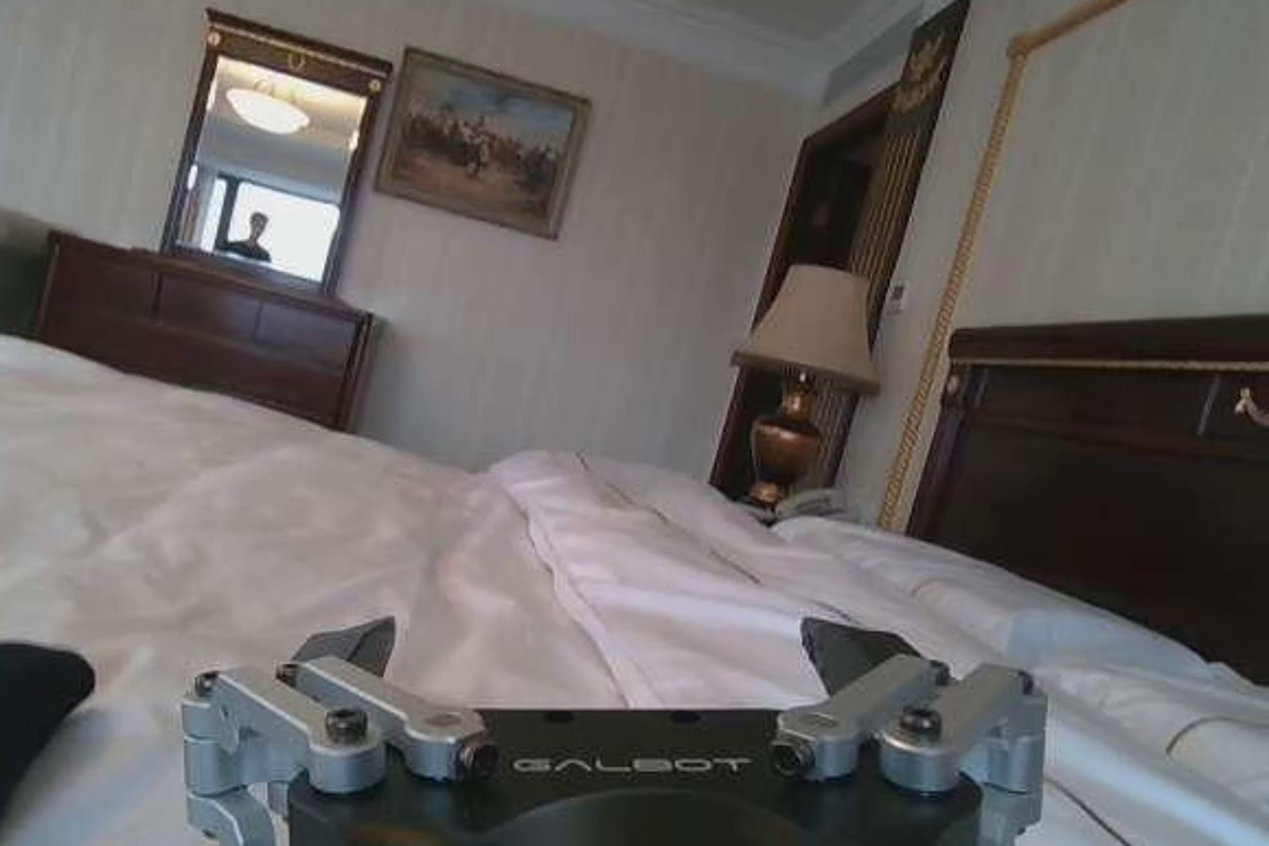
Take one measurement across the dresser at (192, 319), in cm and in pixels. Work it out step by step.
True size ~ 113.5 cm
Edges: (48, 279), (363, 367)
Size in pixels = sqrt((363 - 48)**2 + (367 - 279)**2) = 327 px
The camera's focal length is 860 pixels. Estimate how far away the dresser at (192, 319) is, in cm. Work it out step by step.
Distance from the camera = focal length * true size / size in pixels = 860 * 113.5 / 327 = 298.5 cm
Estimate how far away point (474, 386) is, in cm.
370.6
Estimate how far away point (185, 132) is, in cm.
343.4
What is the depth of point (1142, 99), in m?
1.76
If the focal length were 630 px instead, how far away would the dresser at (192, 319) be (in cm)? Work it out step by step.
Distance from the camera = focal length * true size / size in pixels = 630 * 113.5 / 327 = 218.7 cm
